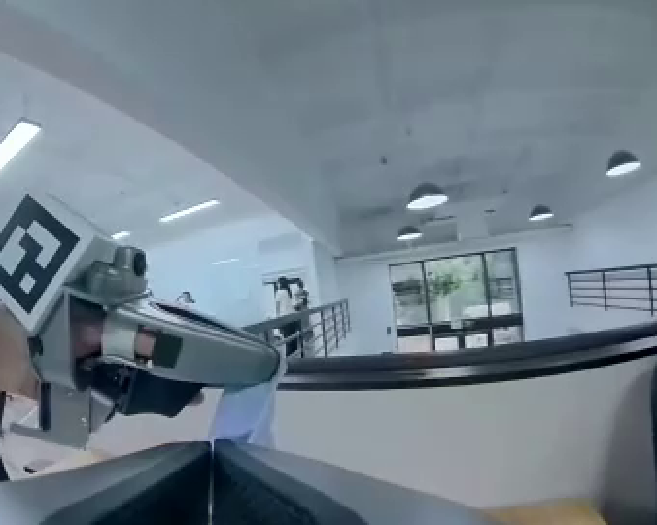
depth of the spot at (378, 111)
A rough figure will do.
That's 392cm.
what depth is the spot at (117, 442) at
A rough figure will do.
Close to 55cm.
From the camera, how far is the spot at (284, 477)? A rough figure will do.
About 7cm from the camera.
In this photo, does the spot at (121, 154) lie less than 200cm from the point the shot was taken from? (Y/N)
N
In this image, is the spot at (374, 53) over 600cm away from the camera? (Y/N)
N
